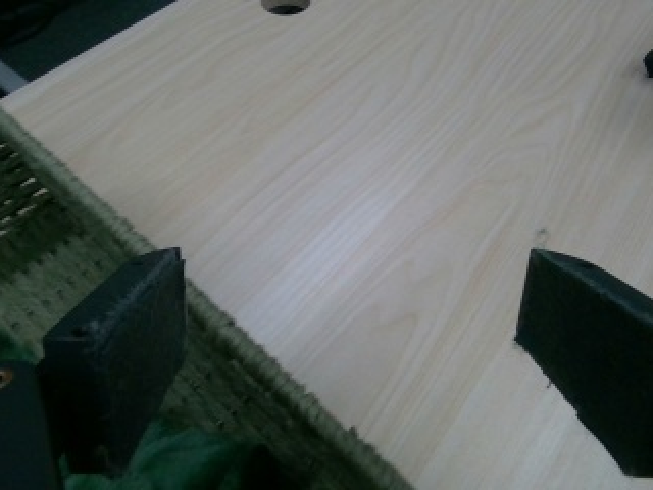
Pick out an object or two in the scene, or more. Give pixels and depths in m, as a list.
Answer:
- green cloth (178, 460): 0.179 m

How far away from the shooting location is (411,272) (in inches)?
11.01

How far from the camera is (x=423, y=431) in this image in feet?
0.757

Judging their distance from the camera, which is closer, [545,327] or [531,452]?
[545,327]

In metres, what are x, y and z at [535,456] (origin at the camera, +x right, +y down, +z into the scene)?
(0.106, 0.108, 0.227)

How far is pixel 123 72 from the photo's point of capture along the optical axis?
14.83 inches

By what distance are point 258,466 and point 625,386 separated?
0.149m

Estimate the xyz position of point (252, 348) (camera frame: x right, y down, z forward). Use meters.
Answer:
(-0.022, 0.030, 0.130)

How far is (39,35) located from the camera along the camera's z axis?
1498 mm

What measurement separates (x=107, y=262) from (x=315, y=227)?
133mm

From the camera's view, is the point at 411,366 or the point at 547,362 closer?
the point at 547,362

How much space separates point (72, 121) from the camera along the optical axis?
34.4 cm

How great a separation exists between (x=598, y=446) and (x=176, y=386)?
222 mm

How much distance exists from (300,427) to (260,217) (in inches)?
7.25

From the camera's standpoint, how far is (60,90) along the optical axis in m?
0.363

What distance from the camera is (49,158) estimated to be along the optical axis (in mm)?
164

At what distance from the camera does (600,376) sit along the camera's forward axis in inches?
2.99
